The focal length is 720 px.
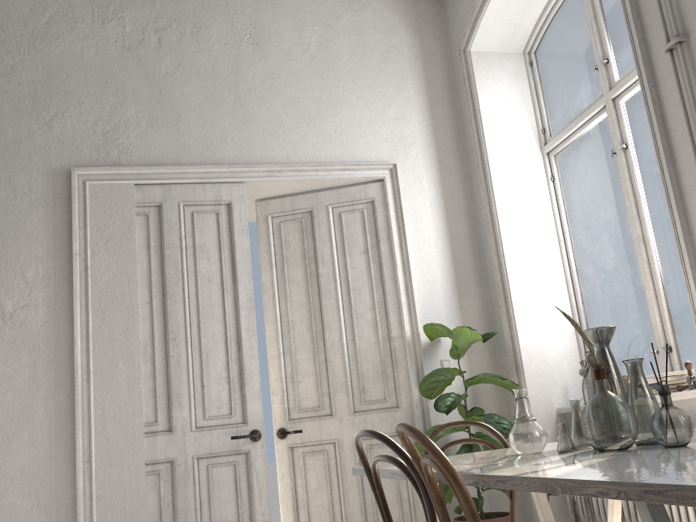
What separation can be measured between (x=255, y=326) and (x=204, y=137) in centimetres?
146

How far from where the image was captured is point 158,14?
551cm

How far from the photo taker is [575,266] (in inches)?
207

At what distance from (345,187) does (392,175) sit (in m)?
0.37

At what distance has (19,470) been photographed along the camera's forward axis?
450cm

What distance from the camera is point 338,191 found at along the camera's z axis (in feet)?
18.5

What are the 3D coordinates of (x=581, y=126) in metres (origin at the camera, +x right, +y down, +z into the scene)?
(1.64, -0.95, 5.05)

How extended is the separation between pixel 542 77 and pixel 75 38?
3.54 metres

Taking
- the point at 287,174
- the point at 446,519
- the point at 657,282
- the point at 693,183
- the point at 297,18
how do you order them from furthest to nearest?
the point at 297,18 → the point at 287,174 → the point at 657,282 → the point at 693,183 → the point at 446,519

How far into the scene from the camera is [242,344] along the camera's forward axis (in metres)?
5.03

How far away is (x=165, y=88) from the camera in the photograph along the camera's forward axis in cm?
537

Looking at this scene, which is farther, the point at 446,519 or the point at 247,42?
the point at 247,42

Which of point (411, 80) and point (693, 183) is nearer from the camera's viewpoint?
point (693, 183)

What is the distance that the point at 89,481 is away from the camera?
15.0 feet

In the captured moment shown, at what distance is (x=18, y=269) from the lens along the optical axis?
15.8 feet

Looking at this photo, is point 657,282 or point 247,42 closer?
point 657,282

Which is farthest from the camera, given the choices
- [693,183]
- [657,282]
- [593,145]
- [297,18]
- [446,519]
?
[297,18]

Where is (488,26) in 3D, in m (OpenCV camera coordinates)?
(1.07, -1.79, 5.47)

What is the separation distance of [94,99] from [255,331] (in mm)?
2056

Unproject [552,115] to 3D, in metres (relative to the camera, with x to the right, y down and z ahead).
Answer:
(1.56, -1.11, 5.45)

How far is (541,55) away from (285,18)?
6.69 ft

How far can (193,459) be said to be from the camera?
4.76 m

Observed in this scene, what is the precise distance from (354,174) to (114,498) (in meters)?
2.82
